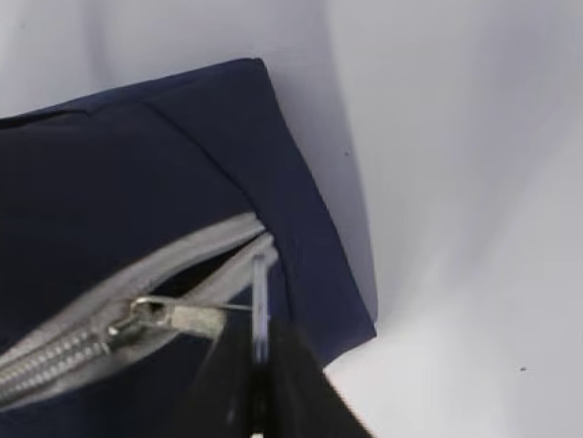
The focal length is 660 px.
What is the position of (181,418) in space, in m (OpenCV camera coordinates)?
(-0.014, 0.026, 0.085)

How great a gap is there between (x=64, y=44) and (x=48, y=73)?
0.72 inches

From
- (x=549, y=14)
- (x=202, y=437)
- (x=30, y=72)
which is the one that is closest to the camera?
(x=202, y=437)

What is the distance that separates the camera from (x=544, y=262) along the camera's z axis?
26.6cm

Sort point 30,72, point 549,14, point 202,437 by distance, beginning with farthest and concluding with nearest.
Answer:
point 30,72 > point 549,14 > point 202,437

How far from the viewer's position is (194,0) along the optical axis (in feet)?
0.979

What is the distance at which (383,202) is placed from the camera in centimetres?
28.4

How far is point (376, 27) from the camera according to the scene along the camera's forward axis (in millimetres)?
272

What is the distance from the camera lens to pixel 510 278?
0.892ft

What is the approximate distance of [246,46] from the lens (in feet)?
0.962

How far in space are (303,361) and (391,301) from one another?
0.196 metres

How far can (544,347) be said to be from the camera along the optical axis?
0.895 ft

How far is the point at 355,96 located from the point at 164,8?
0.324 ft

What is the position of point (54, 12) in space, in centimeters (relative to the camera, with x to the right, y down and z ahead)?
(-11.6, -10.1, 32.5)

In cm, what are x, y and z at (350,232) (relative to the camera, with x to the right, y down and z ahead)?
(2.6, 0.6, 29.2)

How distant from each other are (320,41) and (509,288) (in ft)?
0.418

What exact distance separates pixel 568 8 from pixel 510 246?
0.090 m

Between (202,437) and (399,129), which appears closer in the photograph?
(202,437)

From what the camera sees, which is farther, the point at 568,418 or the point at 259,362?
the point at 568,418

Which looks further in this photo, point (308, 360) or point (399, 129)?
point (399, 129)

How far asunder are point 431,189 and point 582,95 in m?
0.064

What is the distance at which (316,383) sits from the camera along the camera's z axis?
0.311 feet

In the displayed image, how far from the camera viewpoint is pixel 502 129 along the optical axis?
0.262 metres
